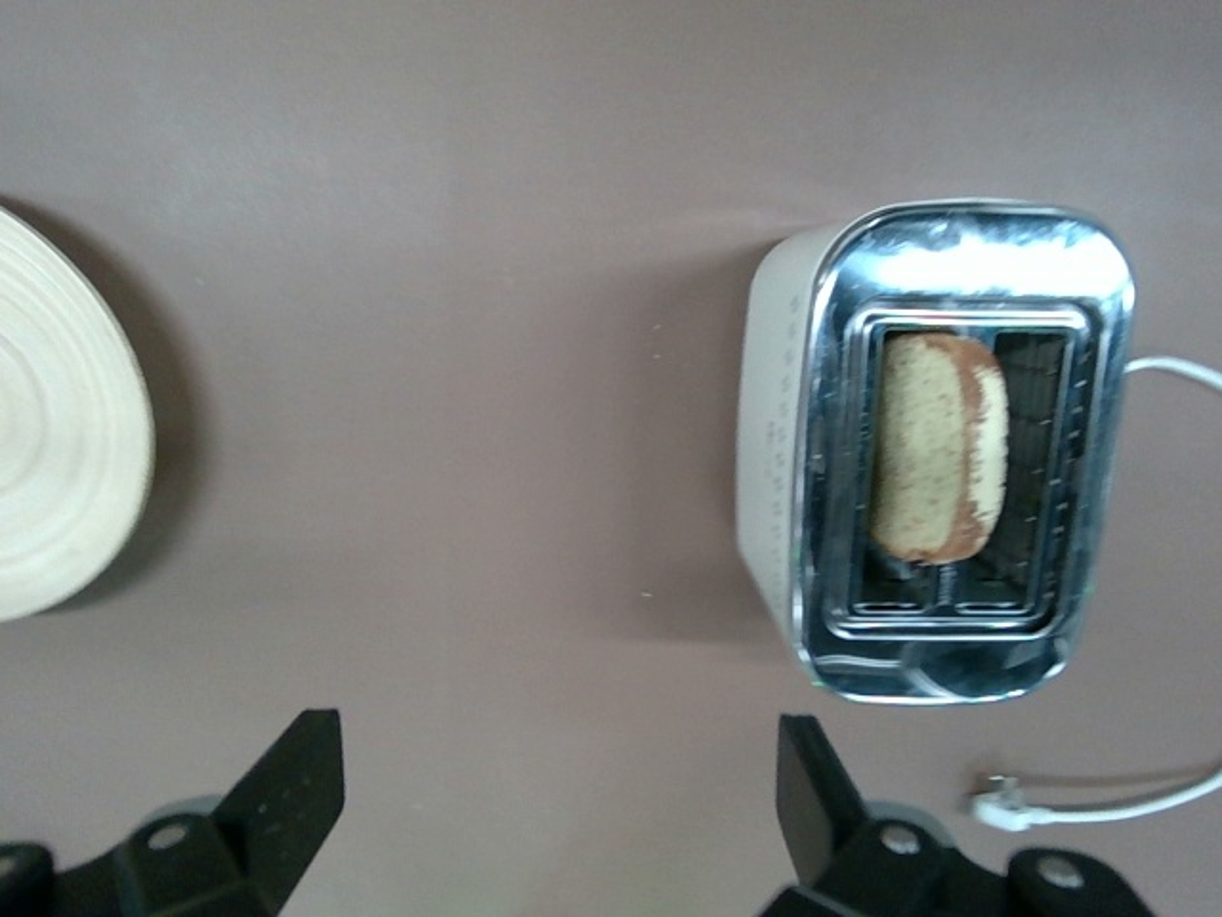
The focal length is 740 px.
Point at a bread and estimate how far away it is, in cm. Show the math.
Pixel: (944, 411)
Opposite edges: (932, 562), (948, 334)
Span in pixels = √((948 - 932)² + (562 - 334)²) = 229 px
Actual span ≈ 10.3 cm
Distance from the camera = focal length × actual span / span in pixels = 740 × 10.3 / 229 = 33.3 cm
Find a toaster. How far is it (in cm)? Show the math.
Pixel: (1024, 277)
Opposite edges: (902, 702), (950, 202)
Span in pixels = √((950 - 902)² + (702 - 202)²) = 502 px
Actual span ≈ 24.5 cm
Distance from the camera = focal length × actual span / span in pixels = 740 × 24.5 / 502 = 36.1 cm
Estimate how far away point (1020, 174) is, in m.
0.496
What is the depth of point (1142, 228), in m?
0.504
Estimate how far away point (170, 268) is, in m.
0.499
